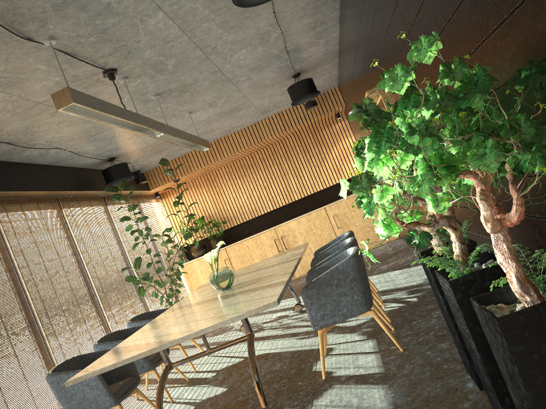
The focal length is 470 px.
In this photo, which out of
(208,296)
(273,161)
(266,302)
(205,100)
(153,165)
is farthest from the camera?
(273,161)

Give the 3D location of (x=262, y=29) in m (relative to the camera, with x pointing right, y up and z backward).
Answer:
(-0.12, 1.97, -5.32)

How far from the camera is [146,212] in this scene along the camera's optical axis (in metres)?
10.5

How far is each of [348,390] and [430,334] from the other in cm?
98

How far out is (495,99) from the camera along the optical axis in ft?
7.49

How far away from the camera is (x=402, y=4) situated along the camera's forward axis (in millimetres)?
3127

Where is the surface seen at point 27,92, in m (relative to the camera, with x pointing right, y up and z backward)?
(-2.34, 1.07, -4.51)

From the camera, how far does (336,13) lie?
5.74m

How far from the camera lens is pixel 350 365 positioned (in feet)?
13.9

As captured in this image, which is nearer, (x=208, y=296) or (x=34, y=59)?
(x=34, y=59)

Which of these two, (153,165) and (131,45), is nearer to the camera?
(131,45)

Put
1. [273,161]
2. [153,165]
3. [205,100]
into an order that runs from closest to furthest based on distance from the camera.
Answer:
[205,100]
[153,165]
[273,161]

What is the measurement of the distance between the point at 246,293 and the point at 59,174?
168 inches

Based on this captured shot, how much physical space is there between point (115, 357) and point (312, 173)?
25.6ft

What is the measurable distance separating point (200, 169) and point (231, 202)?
1.43 m

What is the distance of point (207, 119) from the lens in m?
8.19

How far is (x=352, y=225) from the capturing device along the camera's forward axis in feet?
34.3

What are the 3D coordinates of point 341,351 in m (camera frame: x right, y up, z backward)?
(0.68, -1.47, -4.72)

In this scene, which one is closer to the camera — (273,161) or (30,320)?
(30,320)

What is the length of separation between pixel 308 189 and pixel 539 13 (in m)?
9.54

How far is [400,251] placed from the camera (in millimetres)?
8716

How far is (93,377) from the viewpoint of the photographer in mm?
4438

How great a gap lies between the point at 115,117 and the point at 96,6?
1.02 metres
